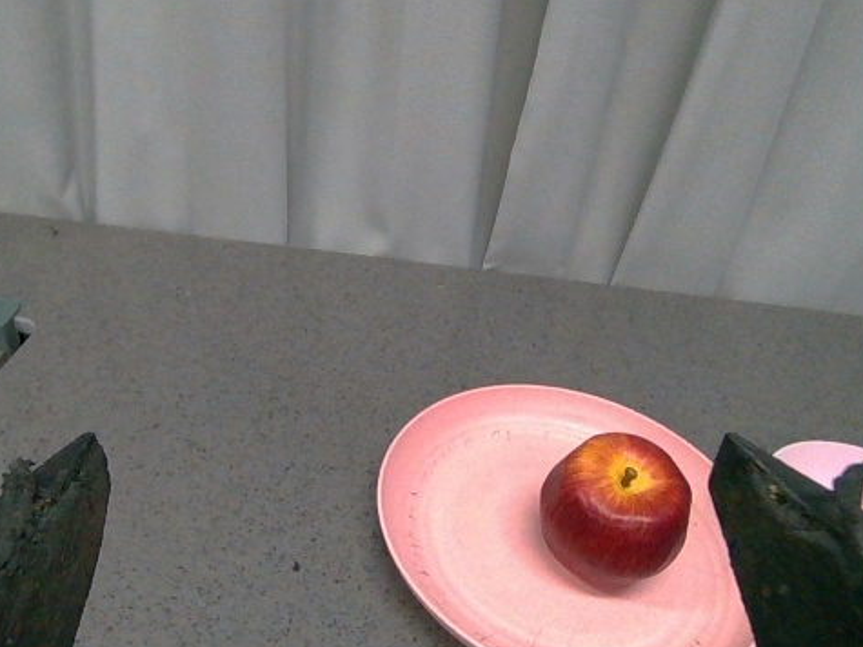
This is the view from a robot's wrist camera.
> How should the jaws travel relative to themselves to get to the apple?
right 13.8 cm; down 20.1 cm; forward 20.4 cm
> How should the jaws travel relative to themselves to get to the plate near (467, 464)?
right 8.0 cm; down 25.9 cm; forward 29.7 cm
